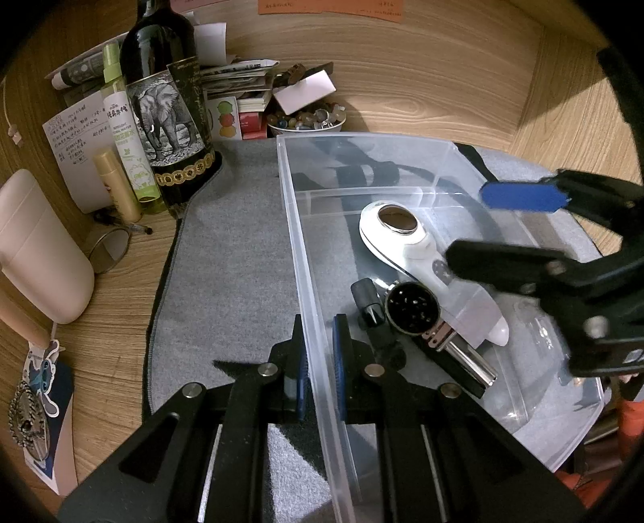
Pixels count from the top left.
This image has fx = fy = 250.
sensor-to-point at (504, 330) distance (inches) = 6
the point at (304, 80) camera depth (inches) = 10
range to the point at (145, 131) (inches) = 6
